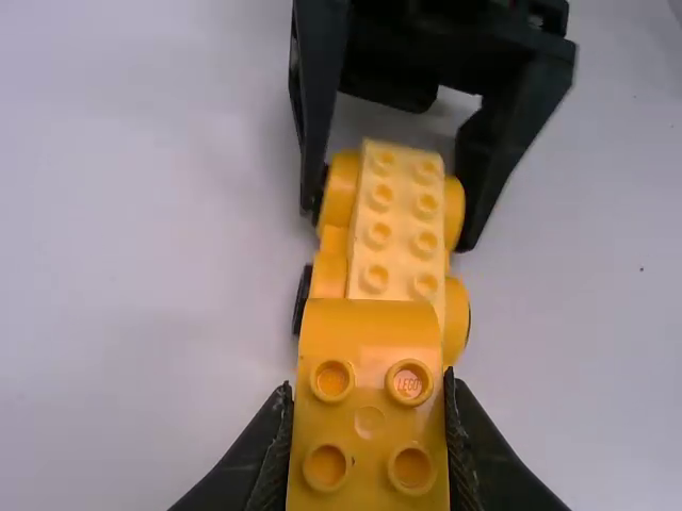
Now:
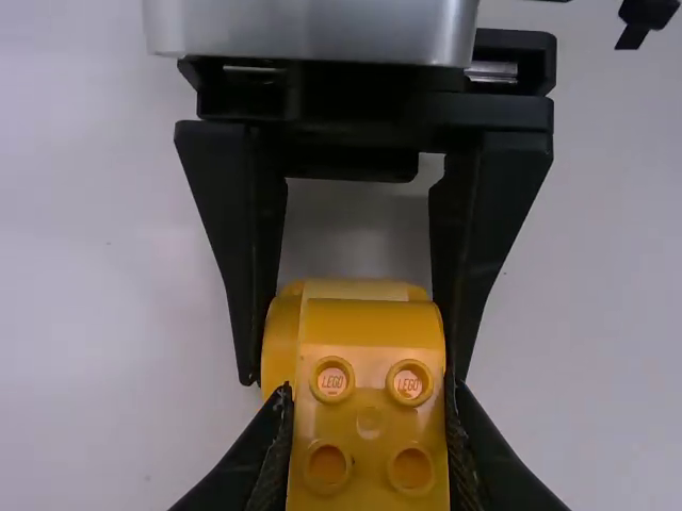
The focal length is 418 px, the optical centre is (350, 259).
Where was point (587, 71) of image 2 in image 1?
hidden
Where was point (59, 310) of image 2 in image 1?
[115, 196]
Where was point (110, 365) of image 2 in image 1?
[166, 245]
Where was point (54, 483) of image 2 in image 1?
[117, 335]
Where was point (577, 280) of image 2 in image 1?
[549, 219]
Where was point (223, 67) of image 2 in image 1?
out of view
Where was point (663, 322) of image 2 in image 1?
[611, 254]
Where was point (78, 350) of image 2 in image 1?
[135, 230]
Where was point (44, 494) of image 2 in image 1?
[108, 343]
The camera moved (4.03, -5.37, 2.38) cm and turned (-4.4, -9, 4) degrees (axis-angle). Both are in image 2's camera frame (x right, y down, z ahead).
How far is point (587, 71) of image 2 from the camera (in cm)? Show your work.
Match in image 1: hidden, so can't triangulate
Depth ≈ 21.9 cm
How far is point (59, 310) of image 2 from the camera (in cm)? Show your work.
Match in image 1: (115, 196)
Lens distortion: small
Without the rotation = (115, 196) rotated by (4.4, 9, -4) degrees = (188, 182)
Shift in x = 188 − 59 = 129 px
Pixels from centre = 188 − 350 = -162 px
Depth = (focal length × move right − pixels from centre × move ahead) / shift = (418 × 4.03 − (-162) × 2.38) / 129 = (1684.54 − (-385.56)) / 129 = 2070.1 / 129 = 16.0 cm
